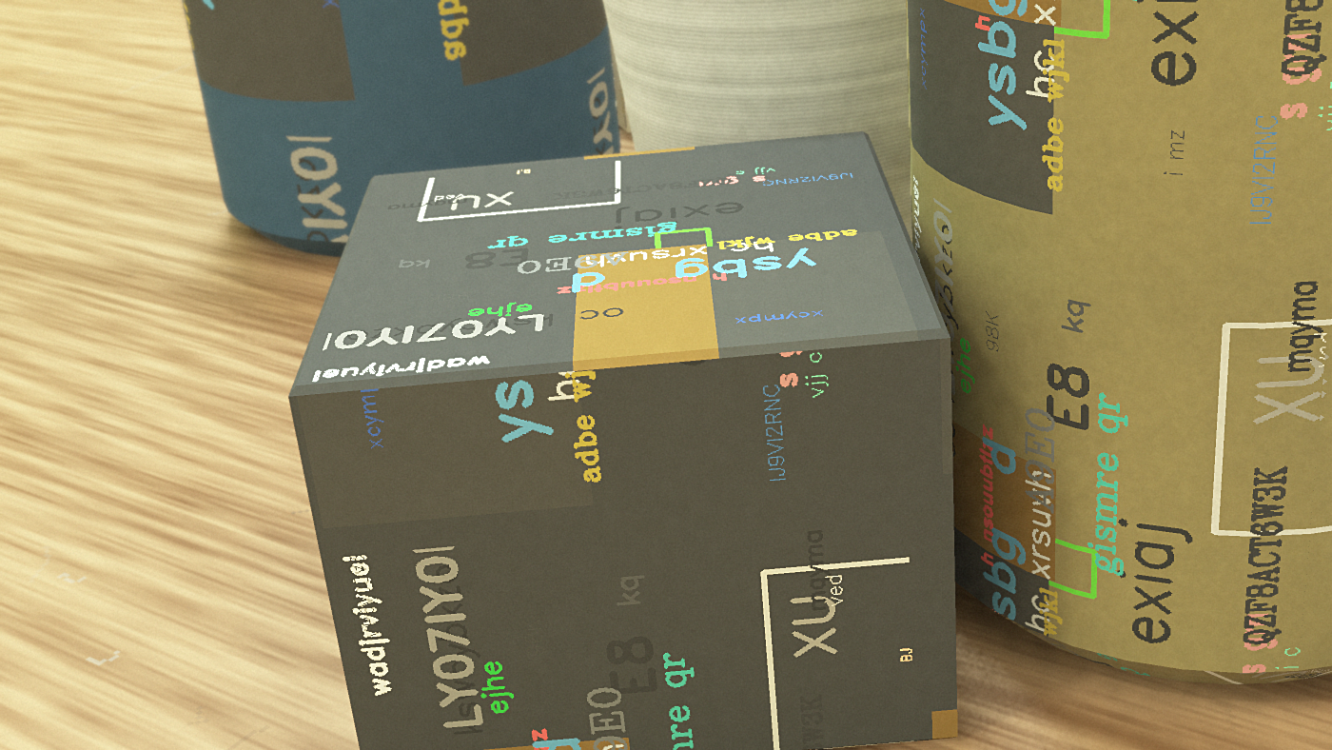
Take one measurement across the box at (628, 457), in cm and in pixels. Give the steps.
Real size ≈ 6.8 cm
Edge pixels: (306, 485), (952, 430)
Size in pixels = sqrt((952 - 306)^2 + (485 - 430)^2) = 648 px
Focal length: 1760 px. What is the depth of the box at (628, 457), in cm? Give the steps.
Depth = focal length * real size / size in pixels = 1760 * 6.8 / 648 = 18.5 cm
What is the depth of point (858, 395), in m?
0.183
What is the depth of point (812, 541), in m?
0.191
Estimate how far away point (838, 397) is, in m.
0.183
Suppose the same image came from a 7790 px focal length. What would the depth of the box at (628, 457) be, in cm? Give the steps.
Depth = focal length * real size / size in pixels = 7790 * 6.8 / 648 = 81.7 cm
